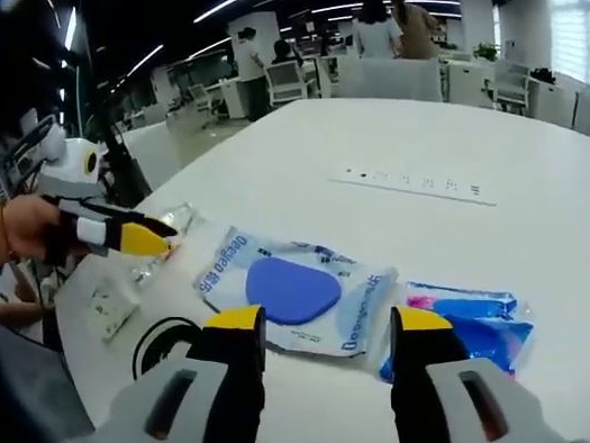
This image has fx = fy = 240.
Give me the range from the camera to the black coil at x=159, y=344.
[A] 0.13m [B] 0.22m
[B] 0.22m
How far is the oval-pad packet at x=288, y=288 from the black coil at x=159, y=344?
[A] 0.18m [B] 0.13m
[A] 0.18m
What's the camera depth reading for the spot at pixel x=496, y=63?
[A] 2.50m [B] 4.08m [C] 1.54m
[C] 1.54m
